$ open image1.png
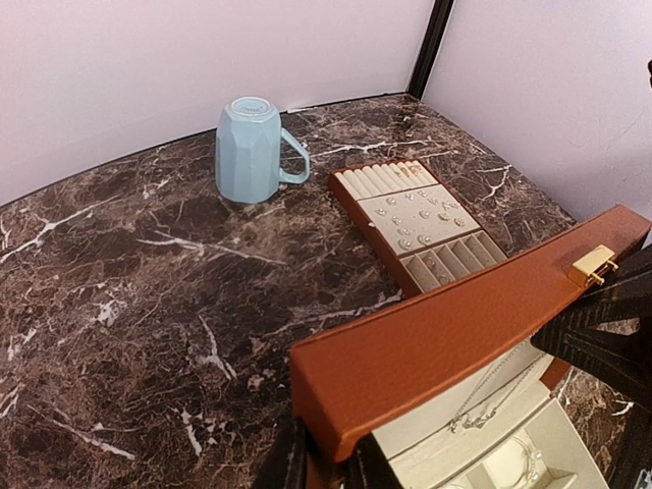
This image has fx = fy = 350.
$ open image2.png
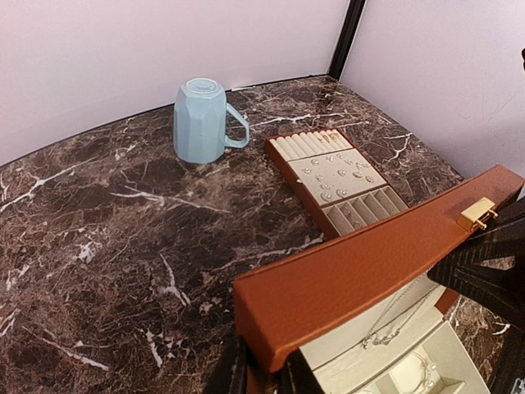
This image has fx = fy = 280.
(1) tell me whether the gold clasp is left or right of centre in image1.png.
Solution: Right
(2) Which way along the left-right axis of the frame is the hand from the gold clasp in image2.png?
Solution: Left
